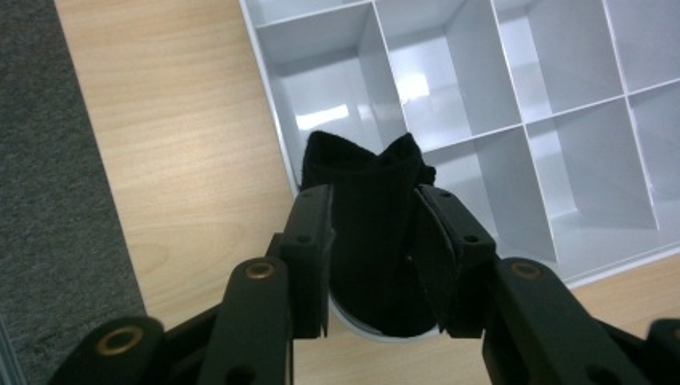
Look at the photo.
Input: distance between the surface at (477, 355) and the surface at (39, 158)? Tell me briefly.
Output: 101.2 cm
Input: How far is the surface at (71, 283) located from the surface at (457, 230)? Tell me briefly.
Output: Around 103.9 cm.
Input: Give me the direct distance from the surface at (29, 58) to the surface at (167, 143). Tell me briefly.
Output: Somewhere around 90.7 cm.
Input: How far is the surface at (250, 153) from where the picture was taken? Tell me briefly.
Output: Maybe 22.0 cm.
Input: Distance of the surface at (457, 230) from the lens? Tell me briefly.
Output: 7.9 cm from the camera.
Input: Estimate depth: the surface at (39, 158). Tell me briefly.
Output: Maybe 81.7 cm.
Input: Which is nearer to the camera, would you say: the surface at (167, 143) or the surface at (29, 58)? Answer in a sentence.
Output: It looks like the surface at (167, 143) is nearer.
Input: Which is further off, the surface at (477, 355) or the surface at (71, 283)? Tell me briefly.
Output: Looks like the surface at (71, 283).
